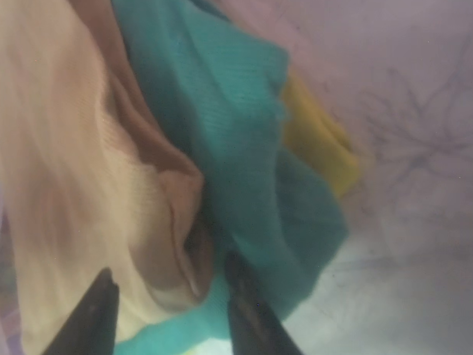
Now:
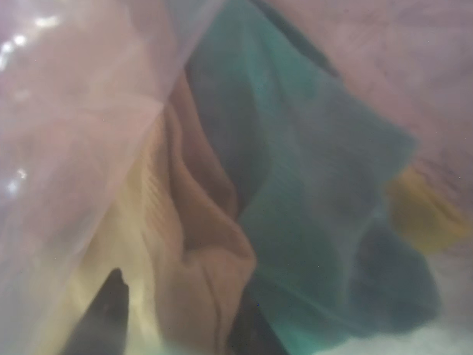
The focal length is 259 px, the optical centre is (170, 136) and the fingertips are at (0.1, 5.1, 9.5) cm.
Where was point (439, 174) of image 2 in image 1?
[358, 119]
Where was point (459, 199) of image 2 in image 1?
[374, 139]
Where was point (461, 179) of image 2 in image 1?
[374, 120]
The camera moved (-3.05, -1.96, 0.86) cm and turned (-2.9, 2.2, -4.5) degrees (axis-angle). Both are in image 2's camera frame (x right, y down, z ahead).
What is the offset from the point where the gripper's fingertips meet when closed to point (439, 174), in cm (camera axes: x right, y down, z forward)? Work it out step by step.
Same point in image 1: (358, 119)
Lens distortion: small
Corrected for the turn = (358, 119) rotated by (2.9, -2.2, 4.5) degrees = (345, 121)
Parallax in x = 345 - 439 = -94 px
Pixels from centre = 345 - 170 = 175 px
Depth = (focal length * move right - pixels from centre * move ahead) / parallax = (259 * (-3.05) - 175 * 0.86) / (-94) = (-789.95 - 150.5) / (-94) = -940.45 / (-94) = 10.0 cm
Right of the camera = (x - centre x) * depth / focal length = (439 - 170) * 10.0 / 259 = 10.4 cm
Down from the camera = (y - centre y) * depth / focal length = (174 - 136) * 10.0 / 259 = 1.5 cm
From the fingertips = (right, down, depth) - fingertips = (10.4, 1.5, 10.0) - (0.1, 5.1, 9.5) = (10.3, -3.6, 0.5) cm
Is that point where the fingertips would close? no
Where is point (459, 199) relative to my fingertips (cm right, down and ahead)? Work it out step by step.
Same point in image 1: (374, 139)
Lens distortion: small
Corrected for the turn = (374, 139) rotated by (2.9, -2.2, 4.5) degrees = (358, 141)
Parallax in x = 358 - 459 = -101 px
Pixels from centre = 358 - 170 = 188 px
Depth = (focal length * move right - pixels from centre * move ahead) / parallax = (259 * (-3.05) - 188 * 0.86) / (-101) = (-789.95 - 161.68) / (-101) = -951.63 / (-101) = 9.4 cm
Right of the camera = (x - centre x) * depth / focal length = (459 - 170) * 9.4 / 259 = 10.5 cm
Down from the camera = (y - centre y) * depth / focal length = (199 - 136) * 9.4 / 259 = 2.3 cm
From the fingertips = (right, down, depth) - fingertips = (10.5, 2.3, 9.4) - (0.1, 5.1, 9.5) = (10.4, -2.8, -0.1) cm
Is that point where the fingertips would close? no
